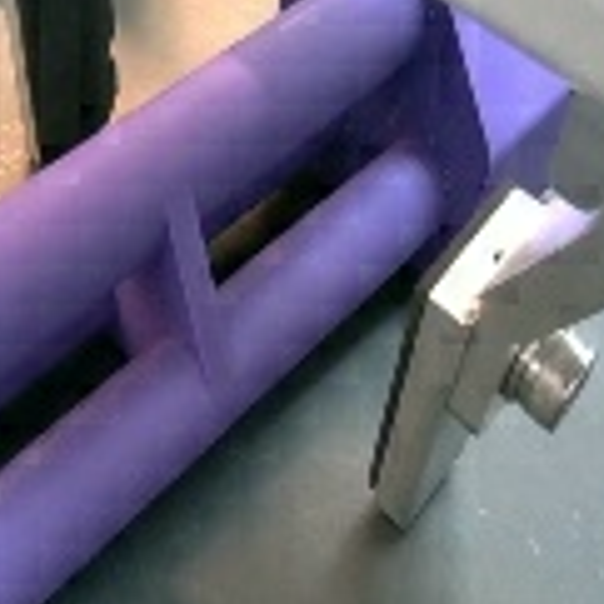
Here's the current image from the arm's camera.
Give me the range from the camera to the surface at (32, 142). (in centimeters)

16.5 centimeters

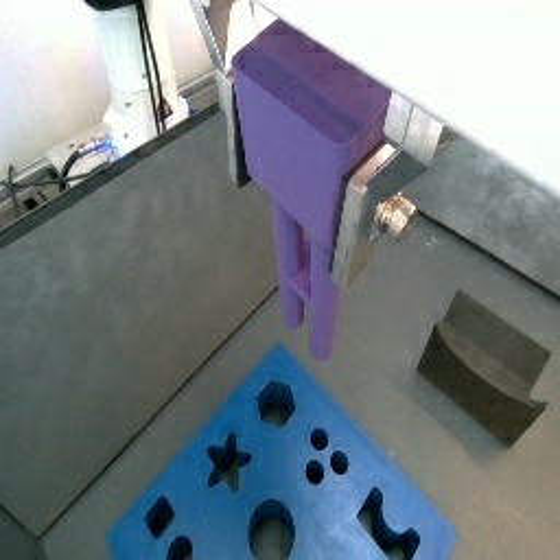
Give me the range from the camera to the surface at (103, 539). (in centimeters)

35.2 centimeters

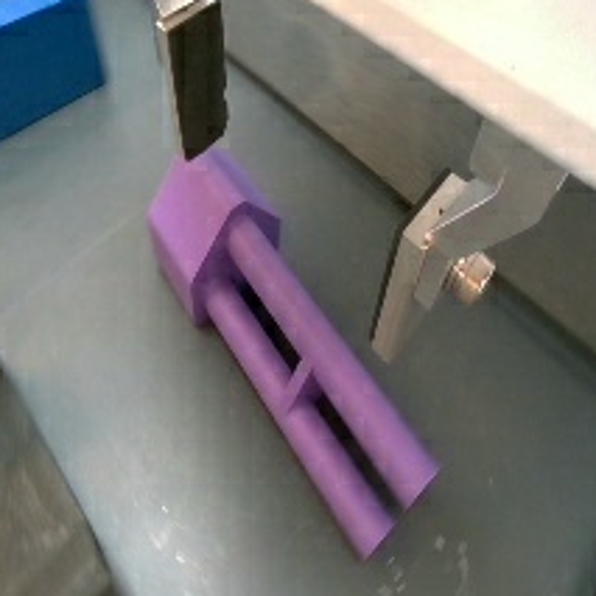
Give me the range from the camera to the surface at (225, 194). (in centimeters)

18.8 centimeters

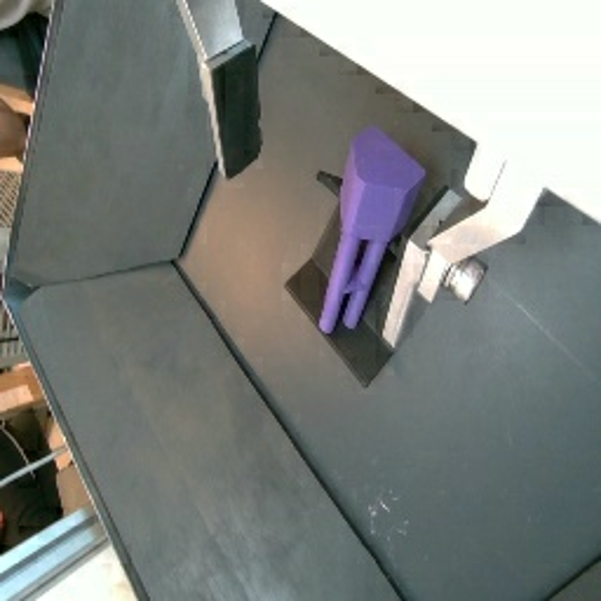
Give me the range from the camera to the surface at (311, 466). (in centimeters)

44.4 centimeters

